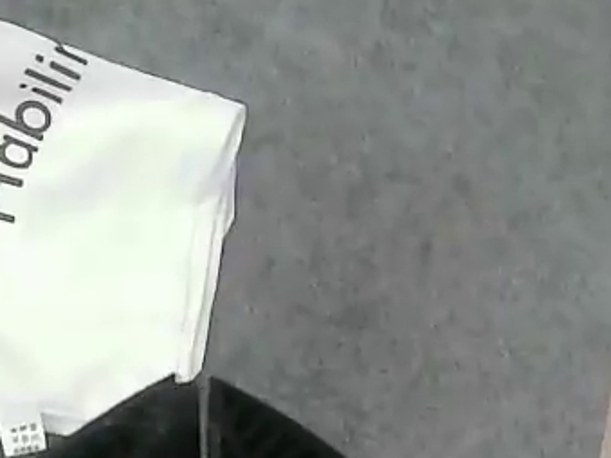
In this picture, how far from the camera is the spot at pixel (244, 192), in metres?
0.361 m
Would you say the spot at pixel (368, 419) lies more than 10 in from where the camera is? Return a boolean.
true
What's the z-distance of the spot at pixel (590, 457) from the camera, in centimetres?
47.2 cm
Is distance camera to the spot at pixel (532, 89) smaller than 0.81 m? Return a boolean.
true
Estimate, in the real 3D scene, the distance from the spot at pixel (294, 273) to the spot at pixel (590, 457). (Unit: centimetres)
22.4 cm
